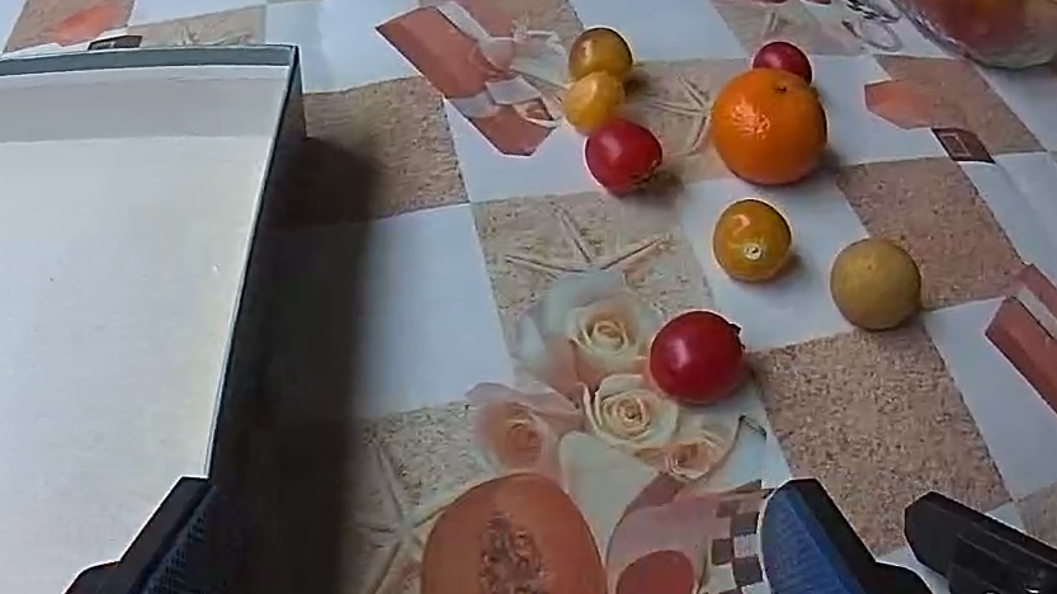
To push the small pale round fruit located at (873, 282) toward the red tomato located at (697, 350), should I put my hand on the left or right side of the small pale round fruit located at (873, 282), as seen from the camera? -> right
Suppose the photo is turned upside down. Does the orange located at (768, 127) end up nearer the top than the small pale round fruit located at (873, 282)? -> no
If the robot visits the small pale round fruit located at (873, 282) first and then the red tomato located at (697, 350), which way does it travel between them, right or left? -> left
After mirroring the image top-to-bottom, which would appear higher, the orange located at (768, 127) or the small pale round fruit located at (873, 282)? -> the small pale round fruit
